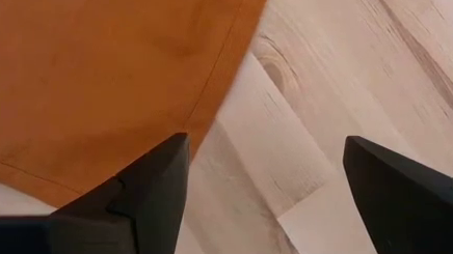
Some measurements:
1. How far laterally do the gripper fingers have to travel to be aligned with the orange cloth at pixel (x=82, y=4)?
Left: 0.108 meters.
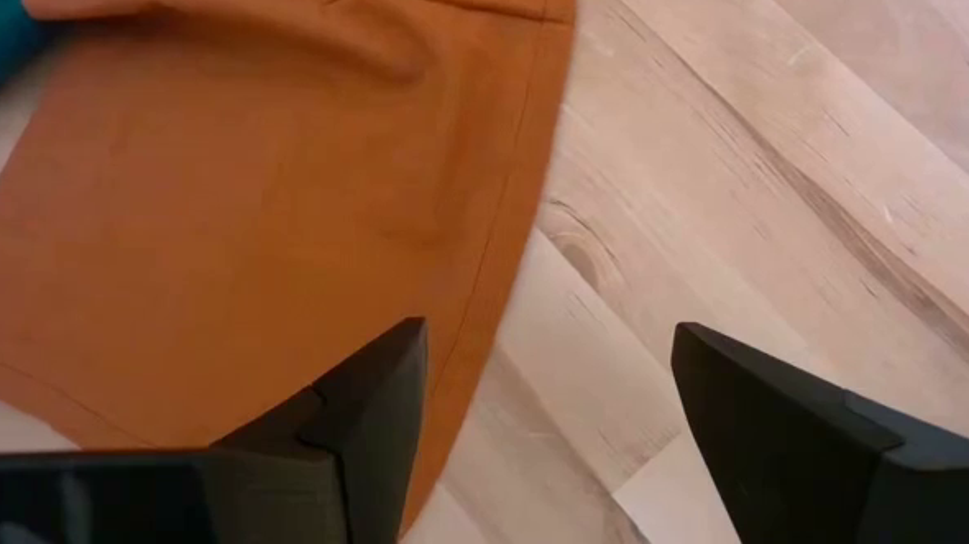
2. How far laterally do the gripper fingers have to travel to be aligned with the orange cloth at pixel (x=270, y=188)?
Left: 0.104 meters.
